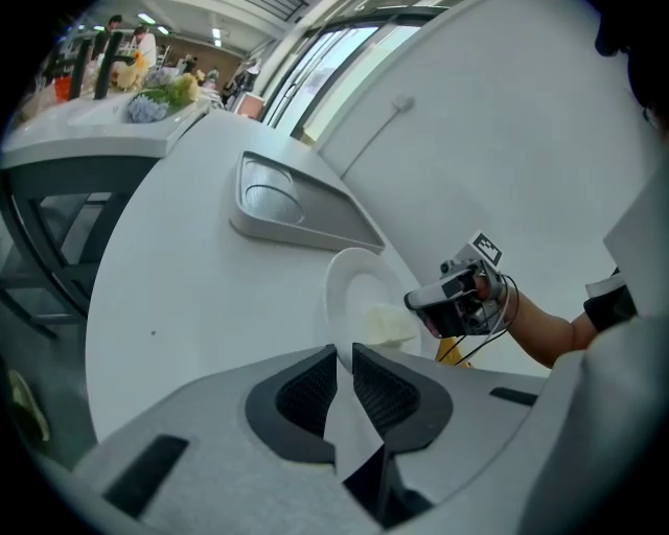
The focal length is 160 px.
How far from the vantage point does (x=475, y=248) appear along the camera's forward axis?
7.97 inches

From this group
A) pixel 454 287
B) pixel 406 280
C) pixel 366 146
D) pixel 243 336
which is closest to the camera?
pixel 243 336

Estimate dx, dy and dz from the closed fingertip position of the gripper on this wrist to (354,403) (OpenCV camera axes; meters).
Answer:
(0.009, 0.089, 0.023)

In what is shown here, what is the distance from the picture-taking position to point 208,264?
12.8 cm

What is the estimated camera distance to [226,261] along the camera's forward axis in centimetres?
14.3

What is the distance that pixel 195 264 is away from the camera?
0.119 meters

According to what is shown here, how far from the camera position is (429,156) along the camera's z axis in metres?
0.524

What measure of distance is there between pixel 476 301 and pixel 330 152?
3.338 feet

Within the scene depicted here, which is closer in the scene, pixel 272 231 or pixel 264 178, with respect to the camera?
pixel 272 231

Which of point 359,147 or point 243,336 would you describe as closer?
point 243,336

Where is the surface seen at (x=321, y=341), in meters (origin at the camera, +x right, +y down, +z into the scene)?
(-0.018, 0.079, 0.159)

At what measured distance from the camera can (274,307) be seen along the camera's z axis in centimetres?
15.0

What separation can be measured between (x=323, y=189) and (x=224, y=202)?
0.905 ft

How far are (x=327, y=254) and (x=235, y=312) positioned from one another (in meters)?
0.165

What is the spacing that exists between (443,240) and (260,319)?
2.093ft

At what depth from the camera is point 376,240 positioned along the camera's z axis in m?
0.385

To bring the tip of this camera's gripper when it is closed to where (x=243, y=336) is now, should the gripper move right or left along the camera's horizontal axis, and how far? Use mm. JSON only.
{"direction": "left", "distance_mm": 89}

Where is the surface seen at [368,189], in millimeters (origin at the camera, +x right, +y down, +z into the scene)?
(145, -376, 713)

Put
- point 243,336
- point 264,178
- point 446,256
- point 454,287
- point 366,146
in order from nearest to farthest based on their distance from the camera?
point 243,336 → point 454,287 → point 264,178 → point 446,256 → point 366,146

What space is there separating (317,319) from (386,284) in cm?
9.0

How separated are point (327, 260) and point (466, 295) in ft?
0.733

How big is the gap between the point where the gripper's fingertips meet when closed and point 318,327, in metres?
0.066

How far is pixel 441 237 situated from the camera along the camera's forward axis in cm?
53.8

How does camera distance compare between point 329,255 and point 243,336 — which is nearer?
point 243,336

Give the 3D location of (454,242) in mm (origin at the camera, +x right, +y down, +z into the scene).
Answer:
(433, -91, 512)

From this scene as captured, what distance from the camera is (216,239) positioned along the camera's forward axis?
14.8 cm

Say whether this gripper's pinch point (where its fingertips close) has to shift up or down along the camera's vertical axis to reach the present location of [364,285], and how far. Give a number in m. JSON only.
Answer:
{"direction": "up", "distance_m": 0.034}
